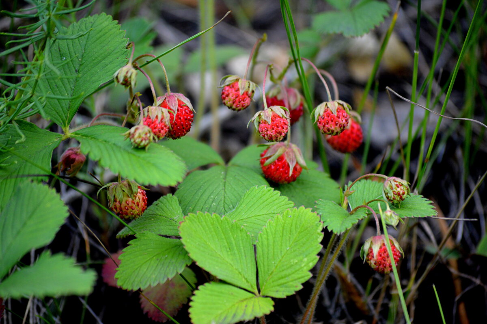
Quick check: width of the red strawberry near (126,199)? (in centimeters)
1.1 cm.

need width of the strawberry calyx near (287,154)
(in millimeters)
15 mm.

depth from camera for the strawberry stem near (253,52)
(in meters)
0.213 m.

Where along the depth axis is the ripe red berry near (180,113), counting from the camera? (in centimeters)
17.4 cm.

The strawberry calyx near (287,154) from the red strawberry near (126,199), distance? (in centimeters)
5.6 cm.

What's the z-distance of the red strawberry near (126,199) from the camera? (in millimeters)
168 mm.

